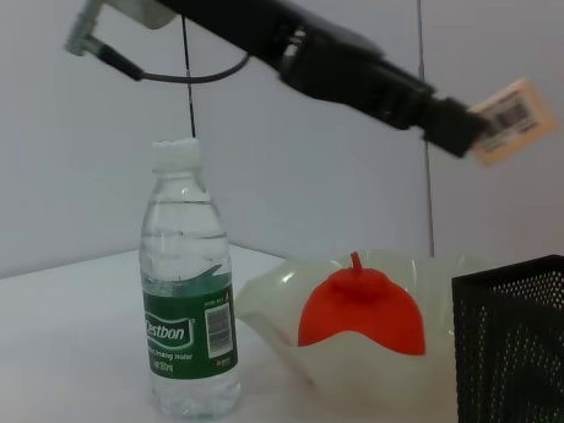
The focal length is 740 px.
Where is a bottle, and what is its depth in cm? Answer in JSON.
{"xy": [184, 254], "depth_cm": 46.4}
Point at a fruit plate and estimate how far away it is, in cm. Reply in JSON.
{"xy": [350, 368], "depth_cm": 44.3}
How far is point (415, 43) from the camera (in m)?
0.646
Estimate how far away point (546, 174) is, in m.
0.555
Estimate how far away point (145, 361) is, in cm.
57.8
